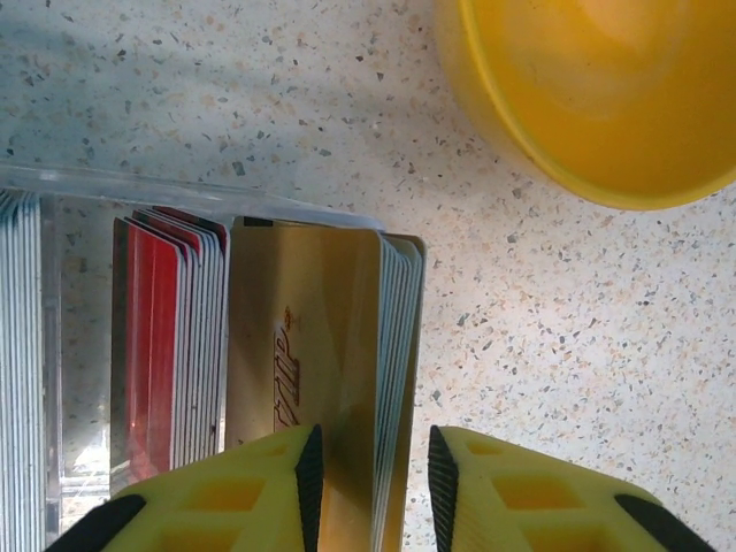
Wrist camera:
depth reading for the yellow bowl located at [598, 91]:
15.5 centimetres
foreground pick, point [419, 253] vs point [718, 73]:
point [419, 253]
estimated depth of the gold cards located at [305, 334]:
9.5 centimetres
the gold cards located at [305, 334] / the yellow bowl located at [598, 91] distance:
13.5 centimetres
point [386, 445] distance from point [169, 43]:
12.8 centimetres
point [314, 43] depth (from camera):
14.2 centimetres
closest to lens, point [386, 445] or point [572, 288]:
point [386, 445]
